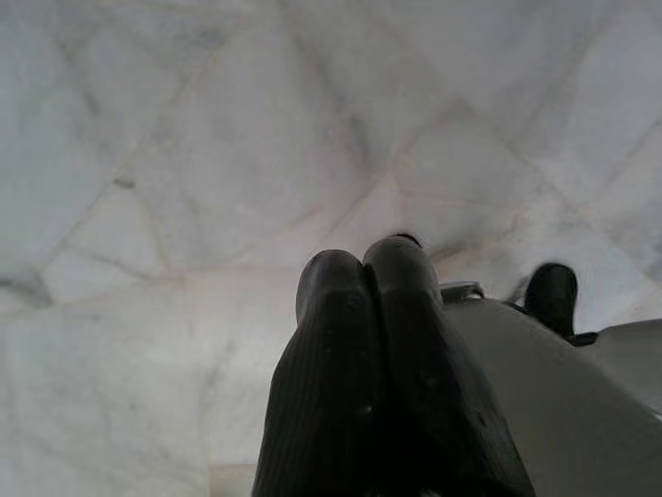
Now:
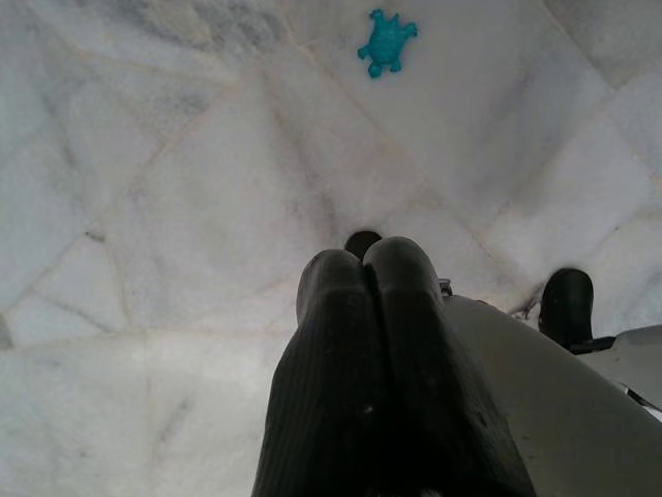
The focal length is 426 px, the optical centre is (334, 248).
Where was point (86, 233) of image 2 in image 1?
[115, 181]
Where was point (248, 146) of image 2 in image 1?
[271, 75]
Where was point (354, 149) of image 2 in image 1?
[379, 67]
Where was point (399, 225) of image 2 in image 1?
[431, 141]
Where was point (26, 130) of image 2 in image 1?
[46, 82]
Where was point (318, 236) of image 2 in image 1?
[350, 160]
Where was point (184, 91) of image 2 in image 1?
[202, 25]
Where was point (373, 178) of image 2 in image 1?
[401, 95]
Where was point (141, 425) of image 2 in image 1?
[186, 371]
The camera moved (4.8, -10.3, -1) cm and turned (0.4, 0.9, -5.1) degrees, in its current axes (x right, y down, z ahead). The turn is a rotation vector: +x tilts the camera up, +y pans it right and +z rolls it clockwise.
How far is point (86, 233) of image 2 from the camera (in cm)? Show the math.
Same point in image 1: (115, 181)
Lens distortion: small
With the camera's turn undone = (115, 181) rotated by (-0.4, -0.9, 5.1) degrees = (114, 164)
Shift in y = 164 - 233 = -69 px
Pixels from centre = 164 - 248 = -84 px
Depth = (focal length * move down - pixels from centre * move ahead) / shift = (426 * (-10.3) - (-84) * (-1)) / (-69) = (-4387.8 - 84) / (-69) = -4471.8 / (-69) = 64.8 cm
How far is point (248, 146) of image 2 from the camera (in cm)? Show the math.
Same point in image 1: (271, 75)
Lens distortion: small
With the camera's turn undone = (271, 75) rotated by (-0.4, -0.9, 5.1) degrees = (280, 73)
Shift in y = 73 - 146 = -73 px
Pixels from centre = 73 - 248 = -175 px
Depth = (focal length * move down - pixels from centre * move ahead) / shift = (426 * (-10.3) - (-175) * (-1)) / (-73) = (-4387.8 - 175) / (-73) = -4562.8 / (-73) = 62.5 cm
